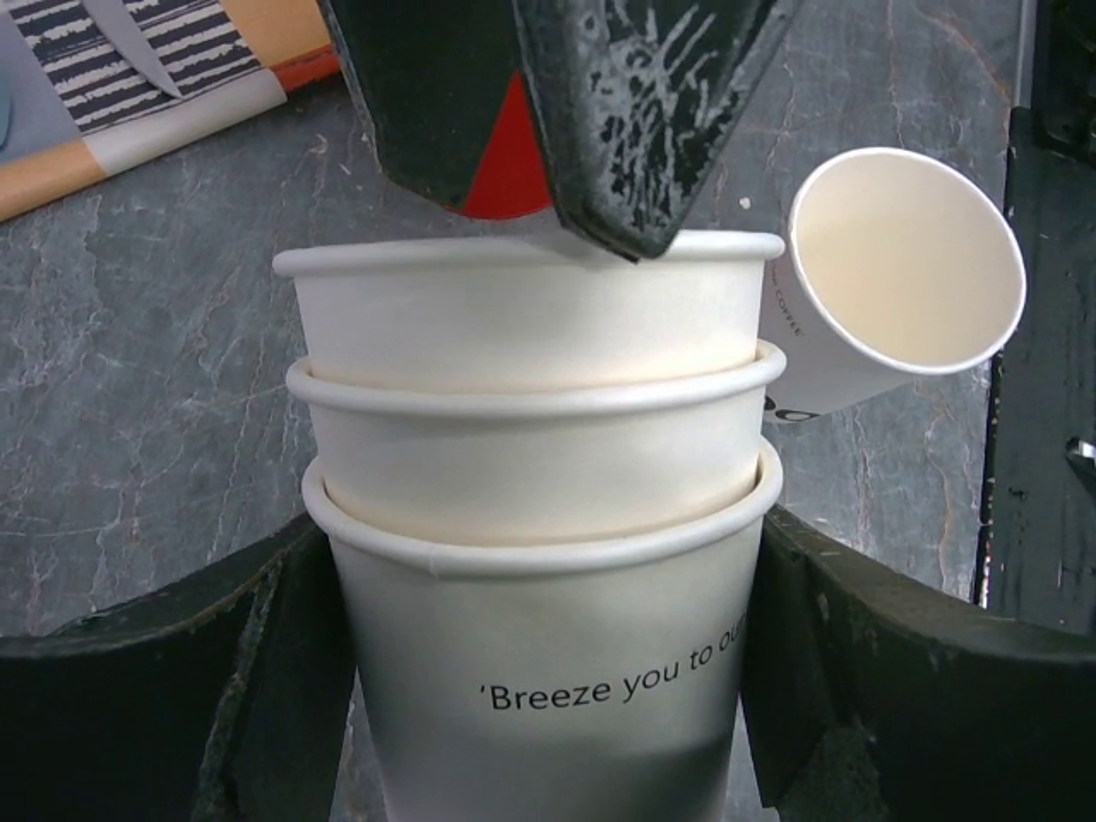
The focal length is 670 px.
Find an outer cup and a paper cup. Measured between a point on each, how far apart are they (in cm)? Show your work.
Outer cup: at (553, 684), depth ≈ 8.6 cm
Paper cup: at (899, 286), depth ≈ 27.1 cm
Gap across the image ≈ 16.4 cm
Depth gap = 27.1 − 8.6 = 18.5 cm
Total distance = √(gap across the image² + depth gap²) = √(16.4² + 18.5²) = 24.7 cm
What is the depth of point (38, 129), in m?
0.319
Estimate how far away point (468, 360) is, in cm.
7.8
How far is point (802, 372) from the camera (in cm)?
26.0
